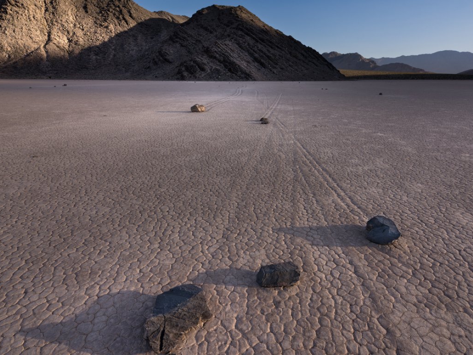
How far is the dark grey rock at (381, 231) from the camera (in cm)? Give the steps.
Endpoints: (365, 233), (401, 233)
Actual size ≈ 28.1 cm
Apparent size = 401 - 365 = 36 px
Focal length ≈ 310 px
Depth = focal length × actual size / apparent size = 310 × 28.1 / 36 = 242.0 cm
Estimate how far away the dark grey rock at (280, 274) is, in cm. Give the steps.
Endpoints: (256, 278), (300, 272)
Actual size ≈ 28.3 cm
Apparent size = √((300 - 256)² + (278 - 272)²) = 44 px
Depth = focal length × actual size / apparent size = 310 × 28.3 / 44 = 199.4 cm
